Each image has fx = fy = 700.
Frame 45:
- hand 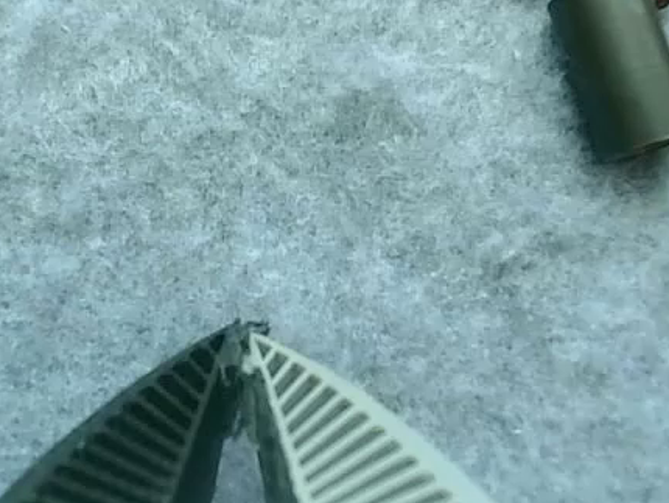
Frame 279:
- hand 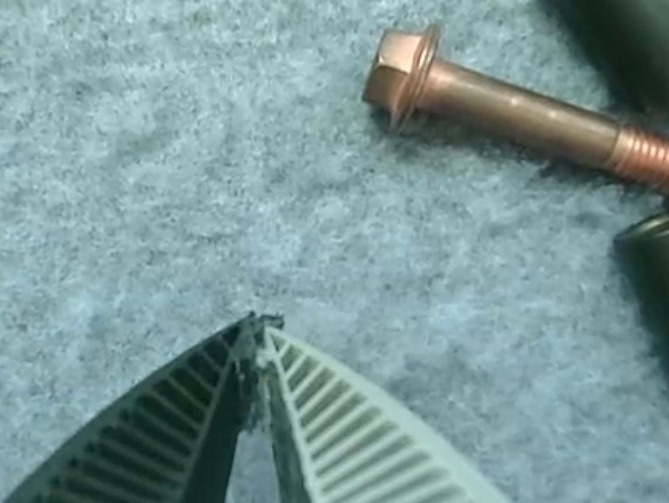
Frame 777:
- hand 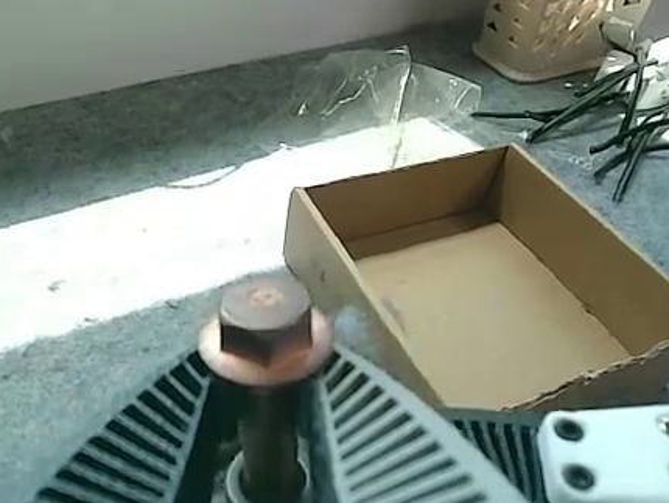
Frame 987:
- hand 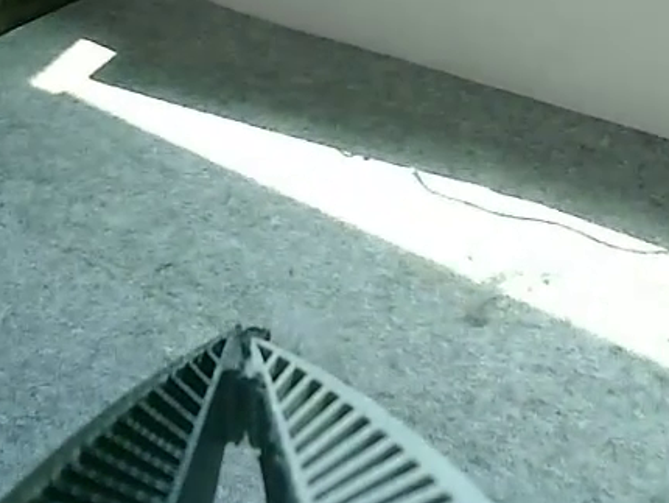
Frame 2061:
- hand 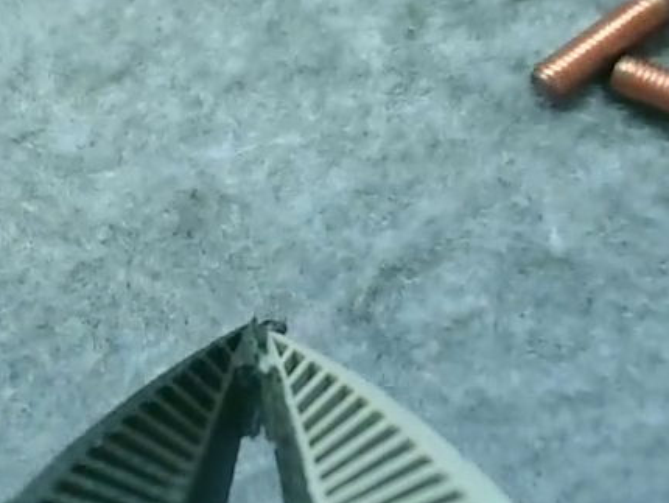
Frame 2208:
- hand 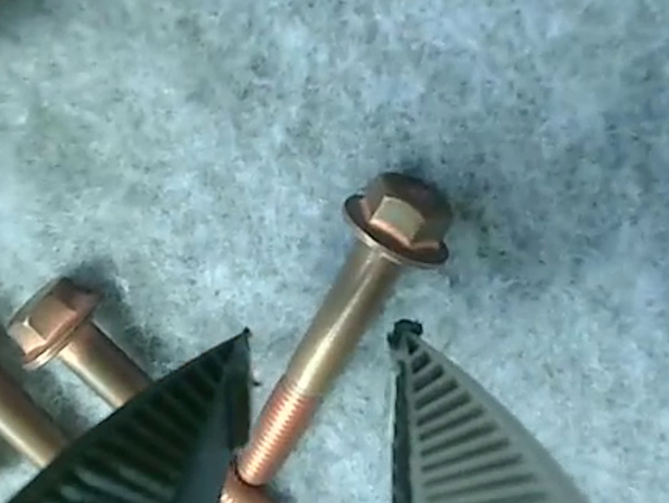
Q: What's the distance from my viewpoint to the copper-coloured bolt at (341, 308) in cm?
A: 13.2
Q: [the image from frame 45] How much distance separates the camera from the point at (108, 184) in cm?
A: 13.8
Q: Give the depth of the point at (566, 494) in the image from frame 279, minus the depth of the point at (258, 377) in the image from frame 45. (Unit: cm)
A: 2.5
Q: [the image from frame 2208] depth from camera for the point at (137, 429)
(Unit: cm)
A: 10.1
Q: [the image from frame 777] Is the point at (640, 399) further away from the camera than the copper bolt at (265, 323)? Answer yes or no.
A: yes
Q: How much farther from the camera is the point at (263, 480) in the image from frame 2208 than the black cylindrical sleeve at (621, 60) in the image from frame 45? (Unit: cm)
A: 2.2
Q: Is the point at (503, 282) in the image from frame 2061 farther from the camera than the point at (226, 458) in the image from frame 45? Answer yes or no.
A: yes
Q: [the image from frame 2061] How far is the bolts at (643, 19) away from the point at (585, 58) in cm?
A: 1.5
